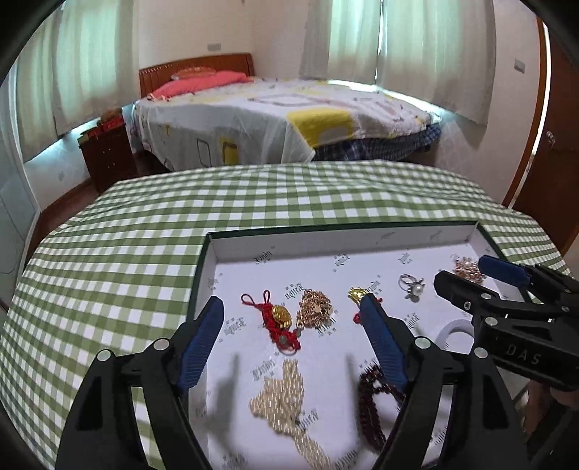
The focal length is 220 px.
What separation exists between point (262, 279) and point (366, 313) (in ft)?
0.373

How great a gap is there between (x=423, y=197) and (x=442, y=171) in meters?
0.245

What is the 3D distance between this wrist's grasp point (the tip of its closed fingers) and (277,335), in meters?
0.046

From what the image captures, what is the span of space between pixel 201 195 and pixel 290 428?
0.300 m

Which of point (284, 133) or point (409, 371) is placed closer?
point (409, 371)

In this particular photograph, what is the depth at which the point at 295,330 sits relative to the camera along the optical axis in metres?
0.164

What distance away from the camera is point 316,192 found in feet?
0.995

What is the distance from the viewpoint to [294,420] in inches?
4.12

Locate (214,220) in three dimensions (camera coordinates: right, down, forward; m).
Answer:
(-0.097, -0.026, 0.263)

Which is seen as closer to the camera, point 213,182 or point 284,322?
point 284,322

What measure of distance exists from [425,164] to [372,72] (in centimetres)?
85.3

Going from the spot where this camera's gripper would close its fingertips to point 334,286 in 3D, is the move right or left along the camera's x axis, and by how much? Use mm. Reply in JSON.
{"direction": "right", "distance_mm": 38}

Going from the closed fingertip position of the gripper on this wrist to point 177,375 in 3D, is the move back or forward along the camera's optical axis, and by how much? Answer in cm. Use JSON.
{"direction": "back", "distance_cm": 7.0}

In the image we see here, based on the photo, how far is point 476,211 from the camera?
11.59 inches

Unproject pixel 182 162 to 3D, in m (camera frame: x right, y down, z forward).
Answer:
(-0.507, -0.365, 0.893)

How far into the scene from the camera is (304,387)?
0.131m

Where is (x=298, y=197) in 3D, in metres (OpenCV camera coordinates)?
(0.009, -0.059, 0.297)

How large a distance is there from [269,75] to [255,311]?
2.710 m

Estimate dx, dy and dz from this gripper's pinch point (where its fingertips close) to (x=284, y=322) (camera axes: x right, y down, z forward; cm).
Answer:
(-0.6, 2.6, 3.1)

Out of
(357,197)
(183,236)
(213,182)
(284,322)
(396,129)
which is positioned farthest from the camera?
(396,129)

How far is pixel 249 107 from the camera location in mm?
487

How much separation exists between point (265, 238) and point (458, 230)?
0.784 feet

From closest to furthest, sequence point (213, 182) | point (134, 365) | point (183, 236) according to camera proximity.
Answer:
1. point (134, 365)
2. point (183, 236)
3. point (213, 182)

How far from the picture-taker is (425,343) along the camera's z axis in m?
0.069

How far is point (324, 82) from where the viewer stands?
155.4 cm

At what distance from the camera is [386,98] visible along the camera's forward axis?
1.087 meters
